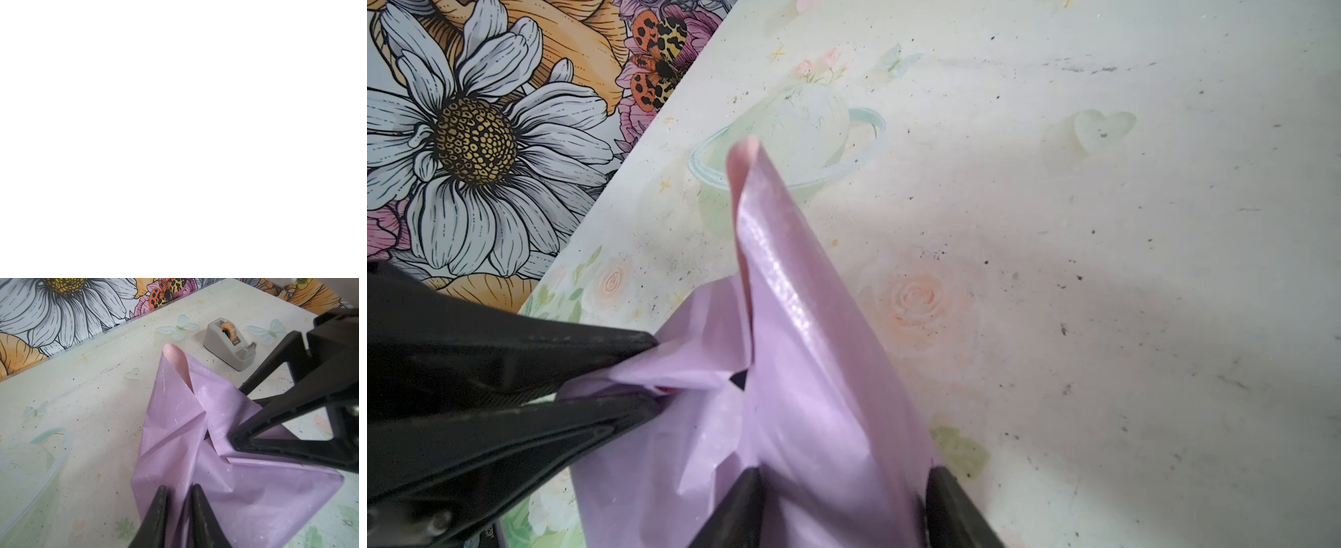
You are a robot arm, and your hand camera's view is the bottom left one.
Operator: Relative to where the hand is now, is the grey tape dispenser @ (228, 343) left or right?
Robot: right
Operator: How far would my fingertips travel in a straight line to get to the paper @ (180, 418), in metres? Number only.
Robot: 0.045
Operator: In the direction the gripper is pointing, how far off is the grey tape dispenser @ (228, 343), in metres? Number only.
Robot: 0.282
